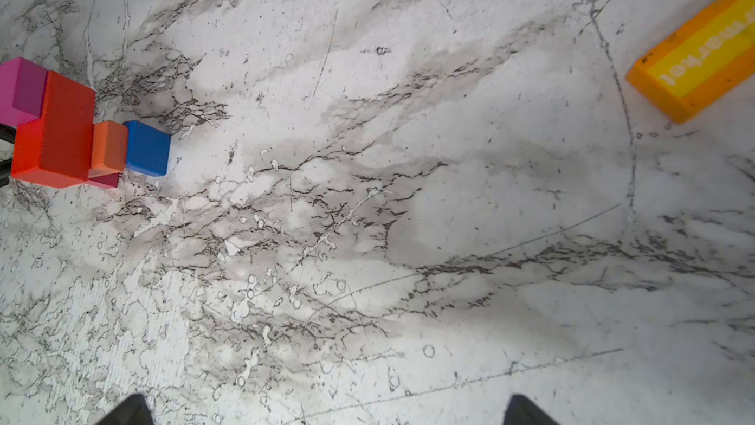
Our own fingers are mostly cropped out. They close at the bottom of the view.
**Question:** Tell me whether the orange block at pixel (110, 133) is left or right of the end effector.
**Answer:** Left.

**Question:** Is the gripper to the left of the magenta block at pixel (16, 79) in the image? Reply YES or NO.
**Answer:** NO.

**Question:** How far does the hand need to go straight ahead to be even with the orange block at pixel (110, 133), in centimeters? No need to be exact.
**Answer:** About 17 cm.

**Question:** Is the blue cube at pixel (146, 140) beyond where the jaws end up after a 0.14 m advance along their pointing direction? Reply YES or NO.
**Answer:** YES.

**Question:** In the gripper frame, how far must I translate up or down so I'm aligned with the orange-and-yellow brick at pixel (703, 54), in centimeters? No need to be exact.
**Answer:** Up by 7 cm.

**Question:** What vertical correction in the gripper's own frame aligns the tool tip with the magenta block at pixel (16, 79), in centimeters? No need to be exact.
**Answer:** Up by 6 cm.

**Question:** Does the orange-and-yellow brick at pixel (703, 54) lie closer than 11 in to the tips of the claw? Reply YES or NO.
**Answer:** YES.

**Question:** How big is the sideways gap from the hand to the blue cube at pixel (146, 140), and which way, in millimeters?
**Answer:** Left by 125 mm.

